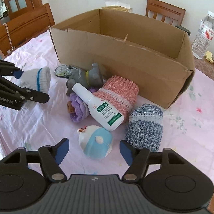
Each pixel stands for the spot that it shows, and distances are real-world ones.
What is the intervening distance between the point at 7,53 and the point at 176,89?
705 mm

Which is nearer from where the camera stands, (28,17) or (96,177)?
(96,177)

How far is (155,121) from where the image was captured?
16.7 cm

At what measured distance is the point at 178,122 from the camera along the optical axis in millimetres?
206

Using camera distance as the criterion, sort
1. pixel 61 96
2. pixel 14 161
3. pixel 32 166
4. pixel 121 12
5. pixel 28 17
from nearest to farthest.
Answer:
pixel 14 161, pixel 32 166, pixel 61 96, pixel 121 12, pixel 28 17

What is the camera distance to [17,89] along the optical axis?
129 millimetres

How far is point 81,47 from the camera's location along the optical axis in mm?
210

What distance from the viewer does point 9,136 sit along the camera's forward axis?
0.179 m

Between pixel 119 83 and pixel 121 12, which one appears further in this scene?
pixel 121 12

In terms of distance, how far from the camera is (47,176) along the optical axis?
0.168 feet

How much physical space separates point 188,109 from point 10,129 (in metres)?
0.375

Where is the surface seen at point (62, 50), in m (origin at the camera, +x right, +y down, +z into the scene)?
(-0.098, -0.131, 0.247)

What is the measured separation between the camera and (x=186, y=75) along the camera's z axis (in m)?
0.145

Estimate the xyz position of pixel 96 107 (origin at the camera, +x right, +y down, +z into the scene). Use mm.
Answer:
(-14, 1, 169)

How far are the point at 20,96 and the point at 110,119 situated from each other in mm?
124

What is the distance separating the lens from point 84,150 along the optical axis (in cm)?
14.8

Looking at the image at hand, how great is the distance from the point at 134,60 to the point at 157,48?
0.225m
